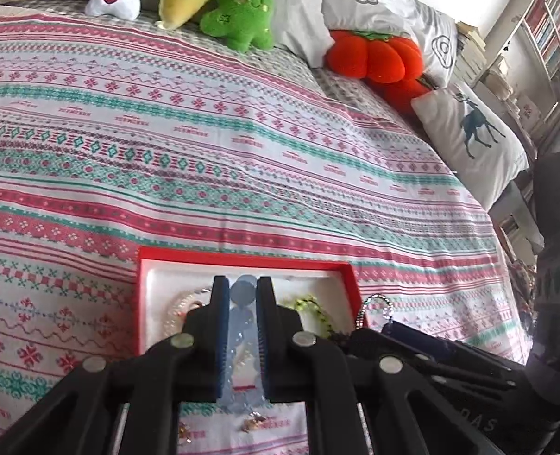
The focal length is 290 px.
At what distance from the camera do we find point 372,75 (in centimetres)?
71.3

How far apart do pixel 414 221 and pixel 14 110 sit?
60.9 centimetres

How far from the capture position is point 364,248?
351mm

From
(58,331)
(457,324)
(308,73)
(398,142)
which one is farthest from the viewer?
(308,73)

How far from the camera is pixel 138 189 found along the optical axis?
23.0 cm

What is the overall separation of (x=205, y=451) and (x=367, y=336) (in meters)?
0.14

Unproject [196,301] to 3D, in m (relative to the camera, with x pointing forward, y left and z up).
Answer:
(0.187, 0.057, -0.052)

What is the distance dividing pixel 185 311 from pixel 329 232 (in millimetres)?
199

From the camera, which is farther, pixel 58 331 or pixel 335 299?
pixel 335 299

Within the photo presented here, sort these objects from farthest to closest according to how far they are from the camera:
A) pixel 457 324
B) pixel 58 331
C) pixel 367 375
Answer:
pixel 457 324
pixel 58 331
pixel 367 375

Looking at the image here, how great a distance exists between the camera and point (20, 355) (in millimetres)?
112

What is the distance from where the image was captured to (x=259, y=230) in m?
0.28

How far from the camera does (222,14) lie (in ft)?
1.45

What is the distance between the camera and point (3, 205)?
0.15m

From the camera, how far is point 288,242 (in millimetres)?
294

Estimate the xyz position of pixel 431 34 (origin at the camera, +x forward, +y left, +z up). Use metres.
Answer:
(0.818, -0.635, 0.734)

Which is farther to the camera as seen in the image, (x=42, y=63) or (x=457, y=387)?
(x=42, y=63)

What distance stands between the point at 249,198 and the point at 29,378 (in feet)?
0.83

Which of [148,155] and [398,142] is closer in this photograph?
[148,155]

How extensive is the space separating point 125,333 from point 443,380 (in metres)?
0.20

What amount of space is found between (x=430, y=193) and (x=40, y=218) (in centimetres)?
58.5

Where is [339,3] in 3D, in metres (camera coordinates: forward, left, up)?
(0.676, -0.215, 0.691)

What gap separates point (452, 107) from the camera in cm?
71.0
